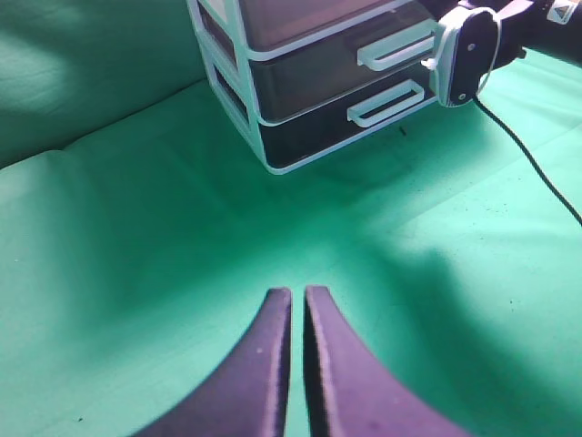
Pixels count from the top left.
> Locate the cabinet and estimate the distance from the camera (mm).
(265, 137), 560 millimetres
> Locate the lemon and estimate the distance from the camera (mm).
No lemon in view, so I can't say.
